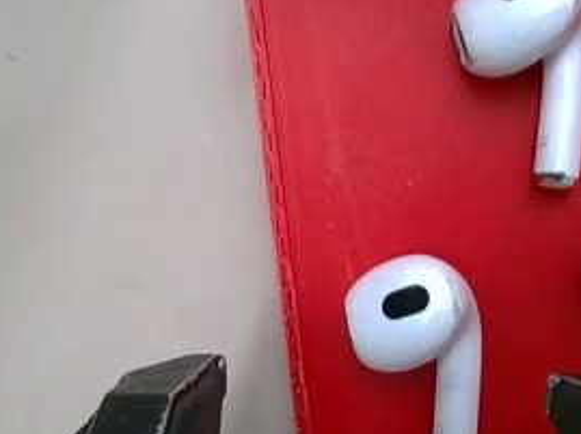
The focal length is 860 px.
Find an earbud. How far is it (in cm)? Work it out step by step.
Pixel: (413, 309)
Edge pixels: (373, 268), (478, 407)
Size in pixels = √((478 - 373)² + (407 - 268)²) = 174 px
True size ≈ 2.3 cm
Depth = focal length × true size / size in pixels = 860 × 2.3 / 174 = 11.4 cm
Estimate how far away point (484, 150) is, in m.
0.119
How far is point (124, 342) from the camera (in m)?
0.119
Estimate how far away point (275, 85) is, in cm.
11.9
